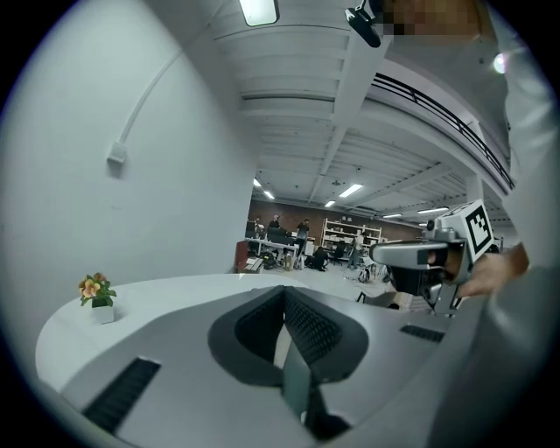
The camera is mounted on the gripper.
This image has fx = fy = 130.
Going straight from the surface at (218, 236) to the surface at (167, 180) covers 83 centimeters.
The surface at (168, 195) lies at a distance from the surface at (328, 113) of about 172 centimeters.
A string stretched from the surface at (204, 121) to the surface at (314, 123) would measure 144 centimeters.
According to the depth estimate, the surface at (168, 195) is 72 centimeters from the camera.
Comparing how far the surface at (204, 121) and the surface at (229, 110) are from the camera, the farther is the surface at (229, 110).
